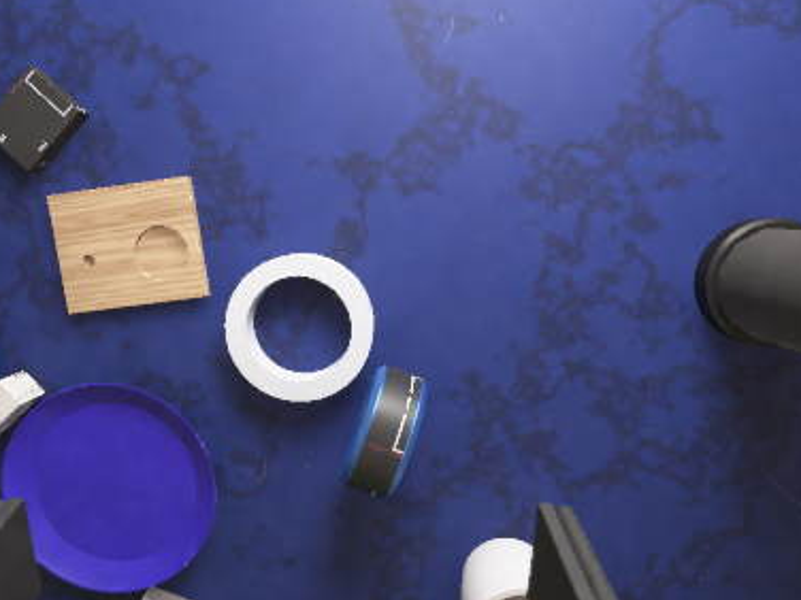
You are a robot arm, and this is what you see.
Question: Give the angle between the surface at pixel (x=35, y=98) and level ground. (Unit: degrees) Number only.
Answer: 0

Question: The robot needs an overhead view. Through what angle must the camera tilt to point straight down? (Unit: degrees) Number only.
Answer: 7

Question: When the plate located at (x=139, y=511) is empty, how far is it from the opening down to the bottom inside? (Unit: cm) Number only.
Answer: 1

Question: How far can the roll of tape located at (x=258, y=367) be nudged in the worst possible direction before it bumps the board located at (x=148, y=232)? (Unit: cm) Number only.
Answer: 2

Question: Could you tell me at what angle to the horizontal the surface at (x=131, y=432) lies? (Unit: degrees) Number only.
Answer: 0

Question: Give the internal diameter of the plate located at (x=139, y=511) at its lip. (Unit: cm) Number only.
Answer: 16

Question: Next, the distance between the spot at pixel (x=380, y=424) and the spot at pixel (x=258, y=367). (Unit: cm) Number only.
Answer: 11

